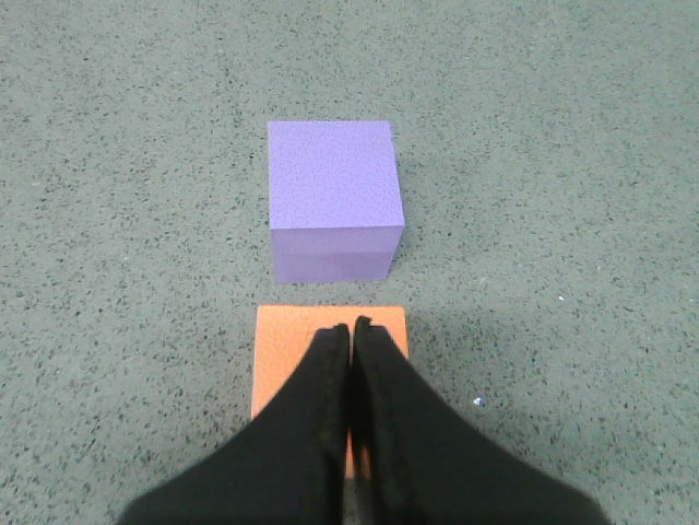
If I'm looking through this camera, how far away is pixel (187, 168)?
32 centimeters.
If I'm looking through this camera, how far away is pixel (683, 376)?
28 centimeters.
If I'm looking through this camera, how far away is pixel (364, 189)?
25 centimeters.
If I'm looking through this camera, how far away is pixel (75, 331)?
27 centimeters.
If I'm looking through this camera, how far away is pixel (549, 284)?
30 centimeters.
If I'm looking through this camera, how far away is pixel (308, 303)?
28 centimeters.
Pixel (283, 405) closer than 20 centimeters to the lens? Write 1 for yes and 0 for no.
1
